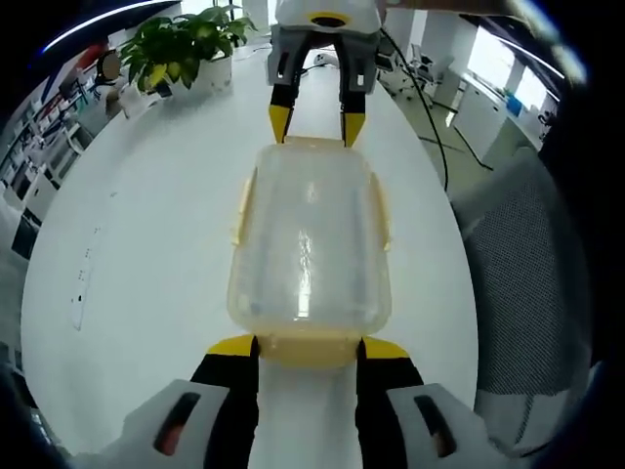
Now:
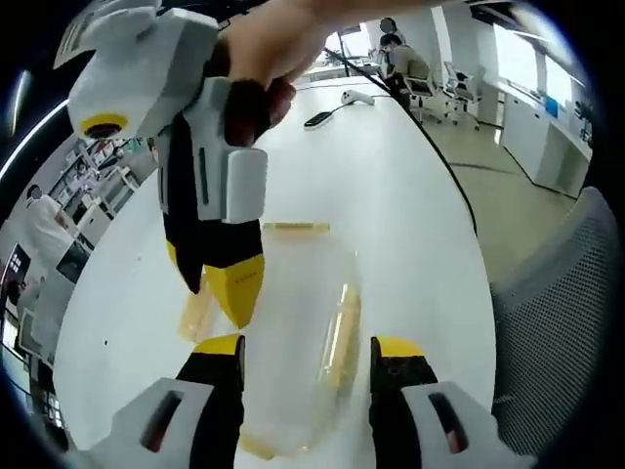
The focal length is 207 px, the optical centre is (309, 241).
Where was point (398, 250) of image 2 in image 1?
[383, 172]
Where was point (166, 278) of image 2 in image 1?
[156, 204]
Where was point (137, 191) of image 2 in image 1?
[94, 143]
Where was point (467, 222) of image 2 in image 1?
[429, 163]
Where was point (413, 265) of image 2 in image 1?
[395, 182]
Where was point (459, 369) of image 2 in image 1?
[442, 255]
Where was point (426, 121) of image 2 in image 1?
hidden
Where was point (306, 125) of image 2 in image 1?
hidden
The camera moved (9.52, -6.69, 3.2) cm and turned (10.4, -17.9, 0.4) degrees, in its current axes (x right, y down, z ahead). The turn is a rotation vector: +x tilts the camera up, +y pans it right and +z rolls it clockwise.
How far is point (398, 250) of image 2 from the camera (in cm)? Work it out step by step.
Match in image 1: (383, 172)
Lens distortion: too large to triangulate
Depth by eye ≈ 22.3 cm
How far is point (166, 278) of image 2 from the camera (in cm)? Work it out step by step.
Match in image 1: (156, 204)
Lens distortion: too large to triangulate
Depth by eye ≈ 28.5 cm
